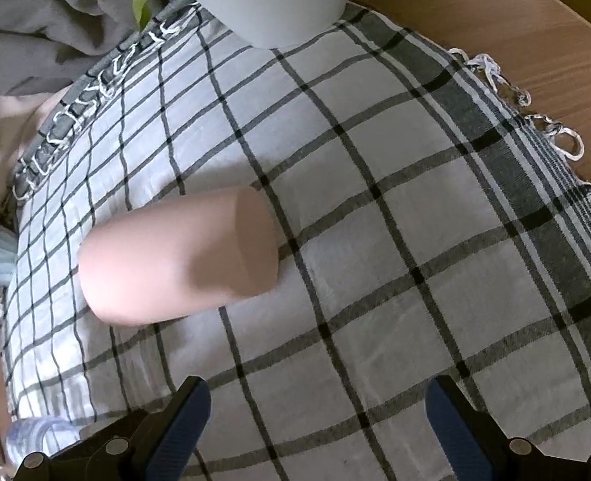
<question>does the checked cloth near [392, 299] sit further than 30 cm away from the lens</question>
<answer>Nope</answer>
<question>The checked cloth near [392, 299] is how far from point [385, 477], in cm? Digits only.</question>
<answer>9.6</answer>
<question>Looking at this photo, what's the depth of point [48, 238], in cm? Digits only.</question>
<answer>33.8</answer>
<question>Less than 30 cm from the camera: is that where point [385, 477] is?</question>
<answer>Yep</answer>
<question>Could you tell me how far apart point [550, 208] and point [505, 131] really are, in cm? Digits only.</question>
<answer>5.4</answer>
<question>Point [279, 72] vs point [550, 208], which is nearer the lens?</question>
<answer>point [550, 208]</answer>
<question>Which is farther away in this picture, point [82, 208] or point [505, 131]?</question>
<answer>point [82, 208]</answer>
